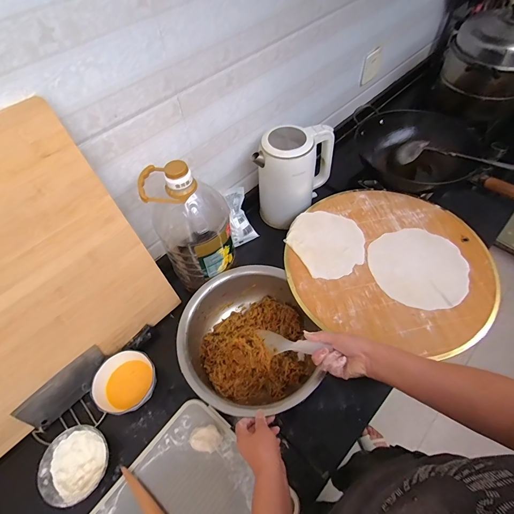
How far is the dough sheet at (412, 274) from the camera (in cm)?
69.9
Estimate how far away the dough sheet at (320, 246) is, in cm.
74.8
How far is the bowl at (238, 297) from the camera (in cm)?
67.5
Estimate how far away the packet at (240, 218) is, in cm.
86.2
